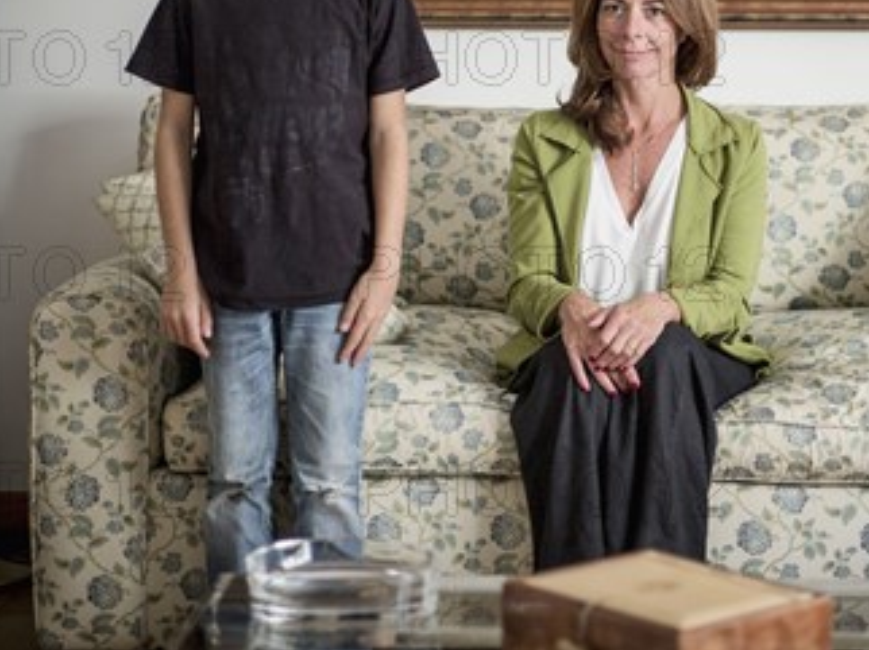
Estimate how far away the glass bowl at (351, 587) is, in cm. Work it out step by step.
Endpoints: (245, 582), (435, 582)
True size ≈ 20.0 cm
Apparent size = 435 - 245 = 190 px
Focal length ≈ 2110 px
Depth = focal length * true size / apparent size = 2110 * 20.0 / 190 = 222.1 cm
